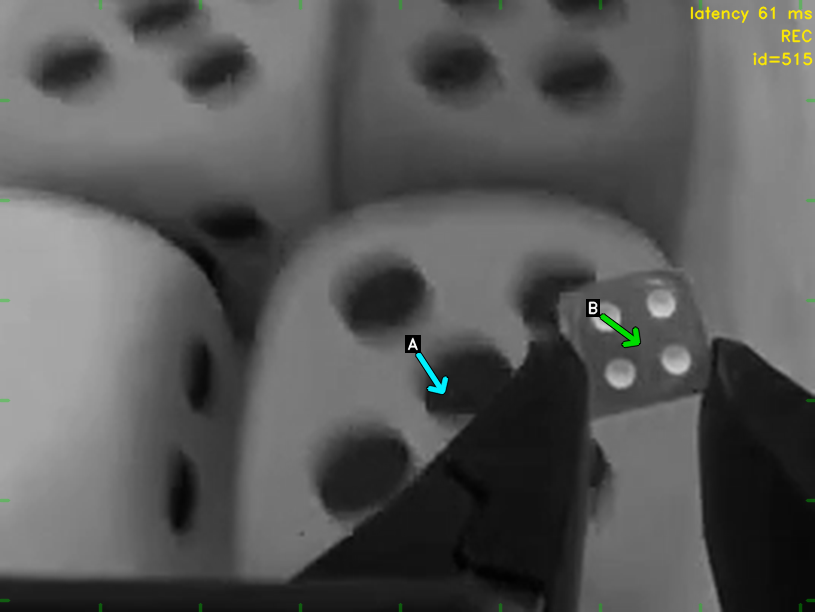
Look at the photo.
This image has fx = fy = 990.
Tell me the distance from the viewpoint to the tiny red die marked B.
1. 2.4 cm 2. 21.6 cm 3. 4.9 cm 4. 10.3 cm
4.
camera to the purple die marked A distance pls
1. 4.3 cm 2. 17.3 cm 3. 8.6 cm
2.
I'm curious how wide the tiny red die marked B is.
1.3 cm
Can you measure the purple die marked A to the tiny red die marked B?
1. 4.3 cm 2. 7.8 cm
2.
